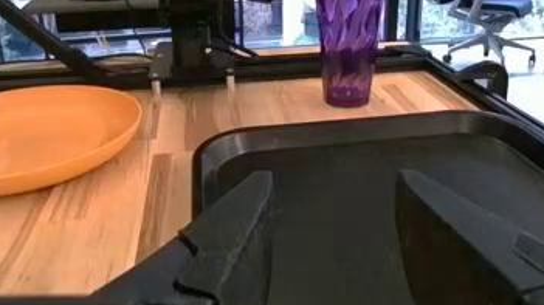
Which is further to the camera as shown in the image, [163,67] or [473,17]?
[473,17]

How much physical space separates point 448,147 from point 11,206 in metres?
0.434

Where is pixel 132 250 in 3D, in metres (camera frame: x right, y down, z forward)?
(-0.107, 0.075, 0.402)

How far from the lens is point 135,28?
108.3cm

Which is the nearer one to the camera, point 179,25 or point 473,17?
point 179,25

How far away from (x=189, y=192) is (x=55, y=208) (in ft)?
0.388

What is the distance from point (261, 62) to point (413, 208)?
728mm

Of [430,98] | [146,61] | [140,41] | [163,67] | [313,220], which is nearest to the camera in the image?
[313,220]

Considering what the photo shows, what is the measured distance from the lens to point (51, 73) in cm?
76.3

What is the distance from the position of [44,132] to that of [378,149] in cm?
39.6

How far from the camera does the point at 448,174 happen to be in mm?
488

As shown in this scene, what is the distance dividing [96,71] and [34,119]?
13.0 cm

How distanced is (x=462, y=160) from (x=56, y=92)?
50.0 cm

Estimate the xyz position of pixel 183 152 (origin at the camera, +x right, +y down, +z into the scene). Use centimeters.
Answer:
(-9.5, -0.1, 55.3)

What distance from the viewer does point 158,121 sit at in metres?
0.631

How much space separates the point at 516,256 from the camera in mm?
67

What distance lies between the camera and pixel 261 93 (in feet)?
2.327

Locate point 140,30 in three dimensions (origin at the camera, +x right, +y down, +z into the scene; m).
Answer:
(-0.285, -0.267, 1.085)

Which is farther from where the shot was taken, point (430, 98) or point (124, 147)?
point (430, 98)

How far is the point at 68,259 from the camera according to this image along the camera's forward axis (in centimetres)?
39.3

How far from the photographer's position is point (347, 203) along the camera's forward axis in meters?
0.447

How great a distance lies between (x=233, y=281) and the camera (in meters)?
0.068

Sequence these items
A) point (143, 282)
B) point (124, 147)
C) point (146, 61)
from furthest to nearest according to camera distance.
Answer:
1. point (146, 61)
2. point (124, 147)
3. point (143, 282)
